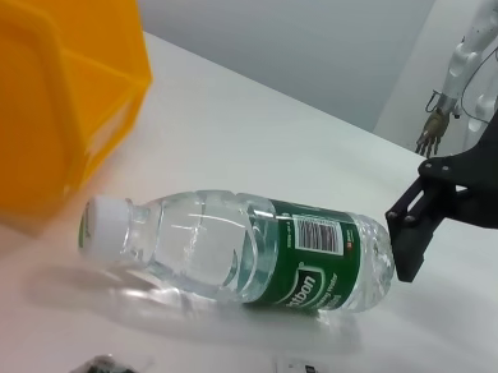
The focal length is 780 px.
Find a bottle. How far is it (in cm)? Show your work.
Position in the image: (222, 245)
Opposite edges: (229, 298), (245, 195)
Size in pixels = √((245 - 229)² + (298 - 195)²) = 104 px
Real size ≈ 5.7 cm
Distance from the camera = focal length · real size / size in pixels = 780 · 5.7 / 104 = 42.8 cm
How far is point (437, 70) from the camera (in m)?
2.77
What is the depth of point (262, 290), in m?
0.42
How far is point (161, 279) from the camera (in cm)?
42.4
